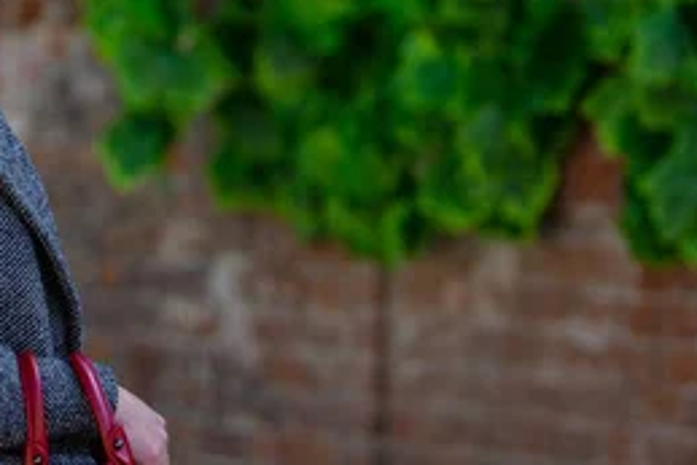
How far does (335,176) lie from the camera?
8.77 metres

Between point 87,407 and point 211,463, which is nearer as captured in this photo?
point 87,407

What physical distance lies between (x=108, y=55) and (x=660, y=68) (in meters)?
2.00

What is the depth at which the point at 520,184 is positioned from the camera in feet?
27.3

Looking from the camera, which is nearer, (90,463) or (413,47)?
(90,463)

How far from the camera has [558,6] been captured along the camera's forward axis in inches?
320

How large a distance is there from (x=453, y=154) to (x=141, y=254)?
4.56 ft

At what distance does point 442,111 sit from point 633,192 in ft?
1.96

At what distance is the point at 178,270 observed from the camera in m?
9.56

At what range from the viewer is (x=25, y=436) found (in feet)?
14.2

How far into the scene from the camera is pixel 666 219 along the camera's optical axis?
25.8ft

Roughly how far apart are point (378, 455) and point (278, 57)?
0.91 meters

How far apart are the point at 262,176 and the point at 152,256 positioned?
61 cm

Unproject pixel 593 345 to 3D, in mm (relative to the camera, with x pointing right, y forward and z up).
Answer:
(502, 8334, -232)

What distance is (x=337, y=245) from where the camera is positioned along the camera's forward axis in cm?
906

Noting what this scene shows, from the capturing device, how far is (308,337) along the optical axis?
915cm

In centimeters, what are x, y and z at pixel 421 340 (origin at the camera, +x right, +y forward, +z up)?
(16, 884, -23)

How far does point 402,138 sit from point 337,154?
20 cm

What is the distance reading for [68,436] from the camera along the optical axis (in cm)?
441

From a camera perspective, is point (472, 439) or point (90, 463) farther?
point (472, 439)

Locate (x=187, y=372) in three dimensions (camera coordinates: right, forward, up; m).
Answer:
(-0.38, 9.54, -0.33)
